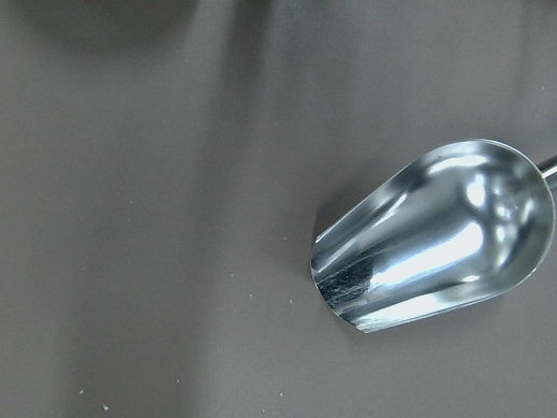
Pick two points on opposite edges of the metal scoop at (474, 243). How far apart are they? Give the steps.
True size ≈ 9.6 cm
Edges: (442, 146), (492, 296)
Size in the image = sqrt((492 - 442)^2 + (296 - 146)^2) = 158 px
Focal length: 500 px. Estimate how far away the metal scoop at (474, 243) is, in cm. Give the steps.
Depth = focal length * true size / size in the image = 500 * 9.6 / 158 = 30.4 cm
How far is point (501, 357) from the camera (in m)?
0.337
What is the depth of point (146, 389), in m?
0.333
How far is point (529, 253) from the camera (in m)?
0.298
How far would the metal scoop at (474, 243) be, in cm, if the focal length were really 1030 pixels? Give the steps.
Depth = focal length * true size / size in the image = 1030 * 9.6 / 158 = 62.6 cm
